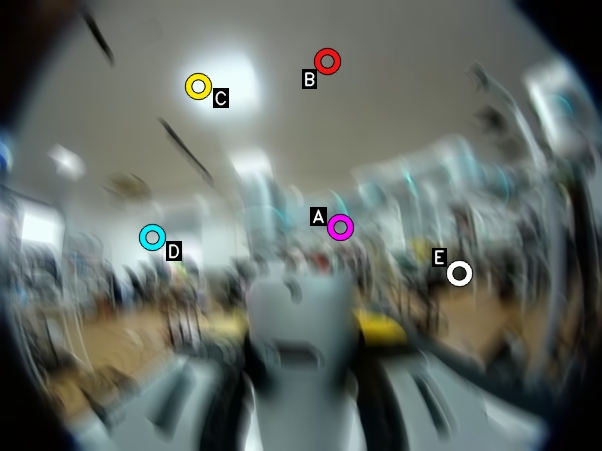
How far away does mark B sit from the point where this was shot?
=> around 1.29 metres
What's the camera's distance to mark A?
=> around 1.58 metres
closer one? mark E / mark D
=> mark E
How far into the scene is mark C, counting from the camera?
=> around 1.27 metres
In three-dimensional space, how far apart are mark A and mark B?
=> around 1.53 metres
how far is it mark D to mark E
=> around 7.87 metres
